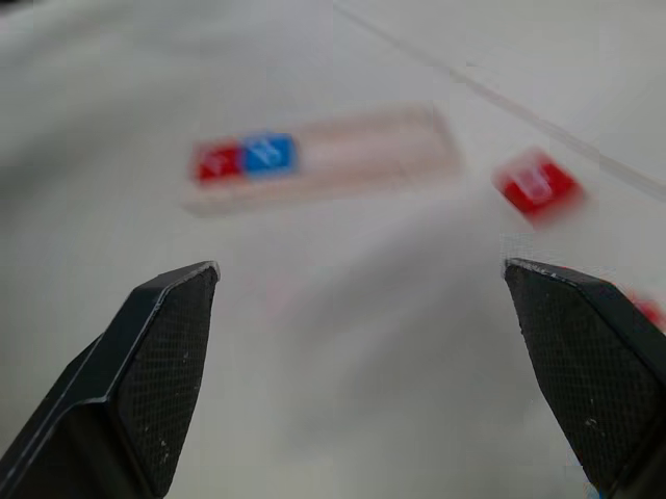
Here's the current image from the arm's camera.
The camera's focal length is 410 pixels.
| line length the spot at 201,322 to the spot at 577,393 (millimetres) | 76 |
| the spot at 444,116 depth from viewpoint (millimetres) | 259 |
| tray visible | true |
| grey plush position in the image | no grey plush in this image |
